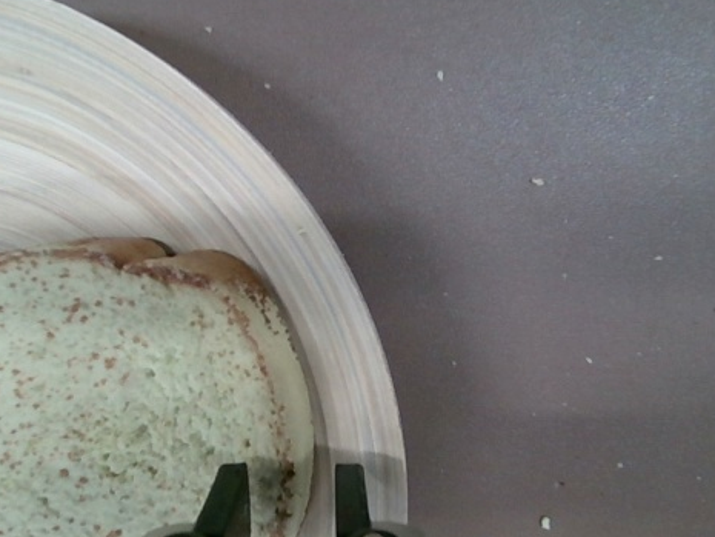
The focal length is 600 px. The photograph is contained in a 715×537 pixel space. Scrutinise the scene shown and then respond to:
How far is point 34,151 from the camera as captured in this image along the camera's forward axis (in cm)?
16.9

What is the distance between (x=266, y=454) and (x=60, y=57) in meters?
0.118

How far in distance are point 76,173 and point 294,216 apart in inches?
2.73

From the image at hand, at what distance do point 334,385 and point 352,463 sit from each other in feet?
0.077

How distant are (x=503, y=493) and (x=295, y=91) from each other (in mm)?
152

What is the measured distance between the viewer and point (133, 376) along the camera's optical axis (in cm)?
16.0

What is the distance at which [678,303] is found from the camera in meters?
0.194

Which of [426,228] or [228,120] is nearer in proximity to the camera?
[228,120]

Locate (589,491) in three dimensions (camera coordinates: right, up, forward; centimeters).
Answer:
(7.9, -7.6, 20.4)

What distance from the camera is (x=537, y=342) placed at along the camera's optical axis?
0.198 meters

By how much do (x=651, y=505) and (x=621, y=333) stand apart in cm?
6.2

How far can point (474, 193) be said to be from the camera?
0.192 m

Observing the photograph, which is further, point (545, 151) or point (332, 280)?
point (545, 151)

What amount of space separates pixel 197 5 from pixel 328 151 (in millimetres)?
62

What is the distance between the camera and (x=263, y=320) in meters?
0.156

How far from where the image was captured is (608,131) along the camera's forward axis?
18.8cm

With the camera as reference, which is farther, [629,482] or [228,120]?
[629,482]

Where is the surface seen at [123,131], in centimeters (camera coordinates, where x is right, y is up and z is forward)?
(-6.4, 3.7, 16.0)

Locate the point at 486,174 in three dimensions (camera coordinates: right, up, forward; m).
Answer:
(0.041, 0.030, 0.191)

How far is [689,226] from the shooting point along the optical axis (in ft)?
0.627

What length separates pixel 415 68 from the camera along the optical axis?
187 mm
